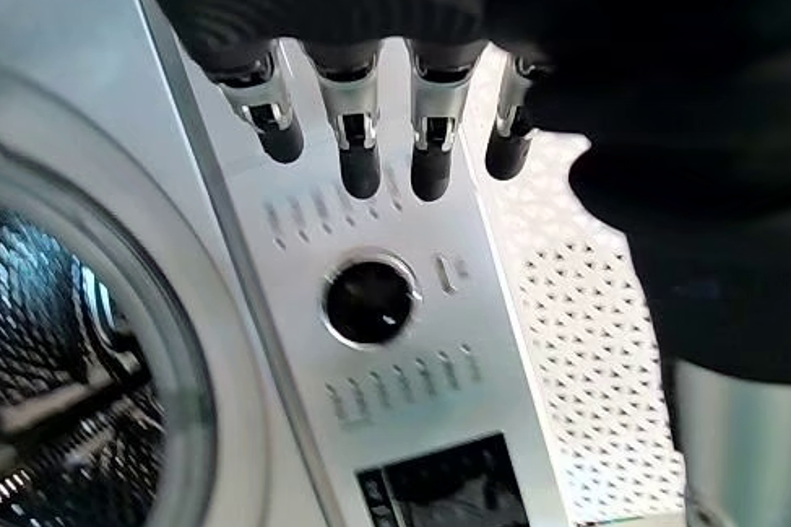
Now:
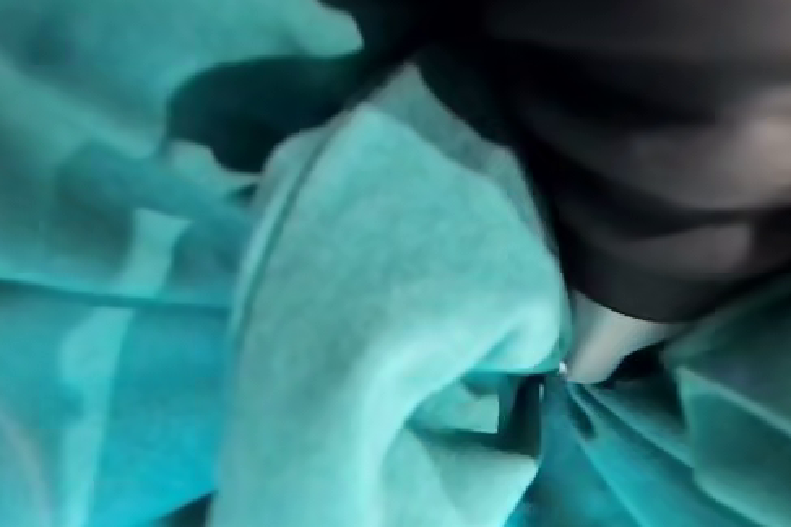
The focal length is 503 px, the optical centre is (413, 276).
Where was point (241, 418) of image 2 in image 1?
out of view
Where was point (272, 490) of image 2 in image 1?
out of view
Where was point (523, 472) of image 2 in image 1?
out of view
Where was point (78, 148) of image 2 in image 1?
out of view
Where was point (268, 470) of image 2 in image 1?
out of view
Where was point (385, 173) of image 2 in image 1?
out of view
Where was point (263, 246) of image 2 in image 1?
out of view
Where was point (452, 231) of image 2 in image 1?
out of view
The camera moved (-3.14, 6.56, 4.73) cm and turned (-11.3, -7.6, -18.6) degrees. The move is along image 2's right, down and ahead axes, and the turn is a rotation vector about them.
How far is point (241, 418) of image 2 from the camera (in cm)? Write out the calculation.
Same point in image 1: out of view, so can't triangulate
Estimated depth ≈ 7.7 cm
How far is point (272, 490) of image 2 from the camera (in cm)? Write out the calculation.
Same point in image 1: out of view, so can't triangulate
Estimated depth ≈ 7.8 cm
